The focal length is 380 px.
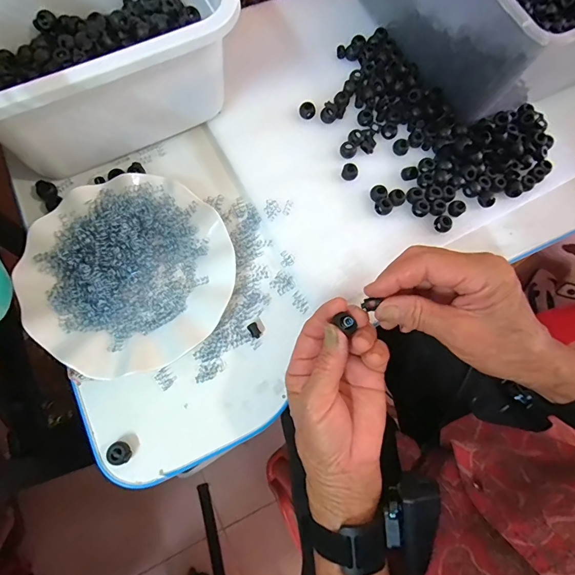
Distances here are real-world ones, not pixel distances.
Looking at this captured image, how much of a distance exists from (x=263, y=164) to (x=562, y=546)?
397 mm

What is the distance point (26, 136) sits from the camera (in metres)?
0.319

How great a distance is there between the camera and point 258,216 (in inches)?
15.24

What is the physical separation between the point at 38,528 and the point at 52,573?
0.321 feet

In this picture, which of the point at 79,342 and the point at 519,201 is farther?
the point at 519,201

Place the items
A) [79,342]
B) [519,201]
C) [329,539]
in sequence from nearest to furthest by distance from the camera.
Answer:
1. [329,539]
2. [79,342]
3. [519,201]

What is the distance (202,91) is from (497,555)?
0.479 meters

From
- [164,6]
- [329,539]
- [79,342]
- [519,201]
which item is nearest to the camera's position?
[329,539]

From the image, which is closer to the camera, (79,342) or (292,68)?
(79,342)

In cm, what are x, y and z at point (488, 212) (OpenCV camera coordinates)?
(22.0, -8.2, 41.3)

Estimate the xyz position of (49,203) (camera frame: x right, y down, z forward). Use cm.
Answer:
(-22.9, -8.1, 36.3)

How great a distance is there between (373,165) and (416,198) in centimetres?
6.0

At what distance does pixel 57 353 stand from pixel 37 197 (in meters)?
0.166

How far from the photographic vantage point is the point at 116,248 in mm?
337

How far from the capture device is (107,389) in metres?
0.326

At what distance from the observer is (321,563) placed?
282 millimetres

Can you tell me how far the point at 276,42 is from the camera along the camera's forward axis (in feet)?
1.502

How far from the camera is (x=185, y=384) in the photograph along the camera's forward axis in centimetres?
33.4

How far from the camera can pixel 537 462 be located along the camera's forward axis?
0.353 m

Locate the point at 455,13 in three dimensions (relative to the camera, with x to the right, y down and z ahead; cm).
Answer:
(16.3, -26.6, 36.5)

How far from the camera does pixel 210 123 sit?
16.33 inches

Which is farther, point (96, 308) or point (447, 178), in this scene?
point (447, 178)

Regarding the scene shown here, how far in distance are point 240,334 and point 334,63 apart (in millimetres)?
341
